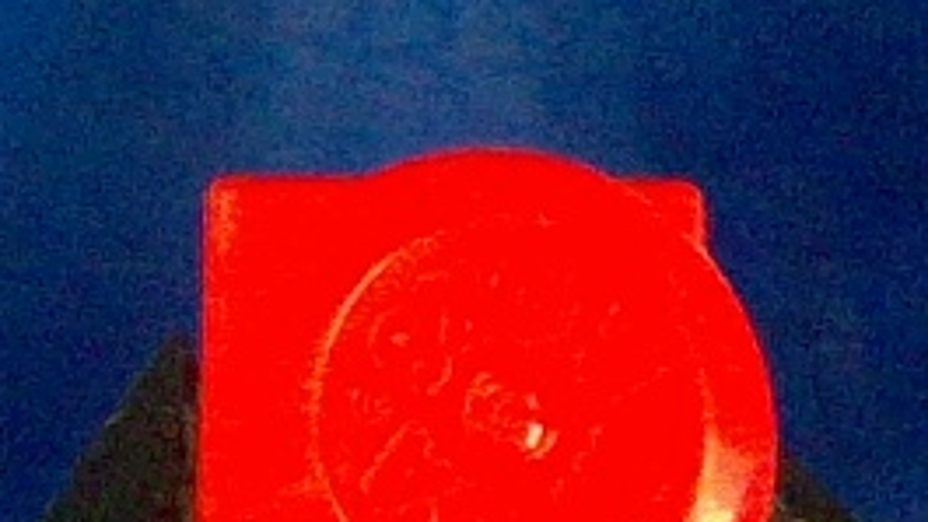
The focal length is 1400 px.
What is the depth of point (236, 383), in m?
0.076
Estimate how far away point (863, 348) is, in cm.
37.0
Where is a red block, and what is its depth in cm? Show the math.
Position in the image: (481, 436)
Edges: (197, 436), (779, 436)
Apparent span = 779 - 197 = 582 px
Actual span ≈ 3.1 cm
Distance from the camera = focal length × actual span / apparent span = 1400 × 3.1 / 582 = 7.5 cm
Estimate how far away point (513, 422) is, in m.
0.074
